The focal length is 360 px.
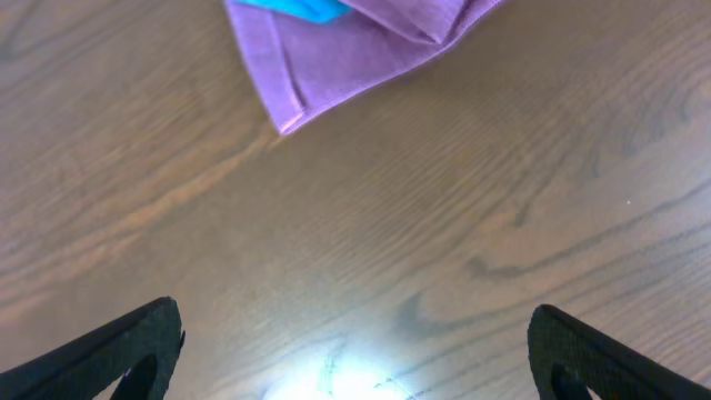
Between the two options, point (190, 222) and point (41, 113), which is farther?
point (41, 113)

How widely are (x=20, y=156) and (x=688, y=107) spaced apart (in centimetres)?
62.1

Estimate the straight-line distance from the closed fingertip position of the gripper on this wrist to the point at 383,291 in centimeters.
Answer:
22.4

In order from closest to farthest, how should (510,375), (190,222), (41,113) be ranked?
(510,375)
(190,222)
(41,113)

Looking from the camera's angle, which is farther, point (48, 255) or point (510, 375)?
point (48, 255)

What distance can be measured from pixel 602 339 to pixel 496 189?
252 mm

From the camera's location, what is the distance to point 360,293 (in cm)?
31.4

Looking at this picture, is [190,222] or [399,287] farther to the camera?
[190,222]

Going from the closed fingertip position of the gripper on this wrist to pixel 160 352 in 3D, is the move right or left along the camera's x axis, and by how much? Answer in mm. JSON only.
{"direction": "left", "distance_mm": 46}

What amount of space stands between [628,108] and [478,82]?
12.7 cm

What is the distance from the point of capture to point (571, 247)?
300mm

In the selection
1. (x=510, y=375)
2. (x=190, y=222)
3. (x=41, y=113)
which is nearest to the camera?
(x=510, y=375)

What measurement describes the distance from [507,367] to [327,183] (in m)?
0.217

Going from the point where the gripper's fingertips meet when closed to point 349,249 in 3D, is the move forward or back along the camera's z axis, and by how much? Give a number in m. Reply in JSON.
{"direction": "forward", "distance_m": 0.224}

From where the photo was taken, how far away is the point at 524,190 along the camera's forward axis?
0.308m

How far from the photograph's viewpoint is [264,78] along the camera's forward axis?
0.327m

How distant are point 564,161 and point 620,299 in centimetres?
12.1

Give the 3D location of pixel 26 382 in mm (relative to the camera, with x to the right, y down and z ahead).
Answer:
(-50, 28, 55)

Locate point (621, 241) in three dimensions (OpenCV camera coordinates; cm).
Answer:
(22.4, 3.6, 29.7)

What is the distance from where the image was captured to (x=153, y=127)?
0.348 meters

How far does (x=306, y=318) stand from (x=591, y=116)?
303 millimetres

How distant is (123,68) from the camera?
1.171 ft

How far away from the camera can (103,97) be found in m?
0.356

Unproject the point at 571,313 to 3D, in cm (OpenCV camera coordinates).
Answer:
(18.2, 9.6, 29.6)

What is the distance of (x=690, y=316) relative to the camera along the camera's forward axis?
28.7cm

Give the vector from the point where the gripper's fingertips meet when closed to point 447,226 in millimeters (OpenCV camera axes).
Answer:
(82, -11, 217)

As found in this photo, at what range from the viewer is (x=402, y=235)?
31.5cm
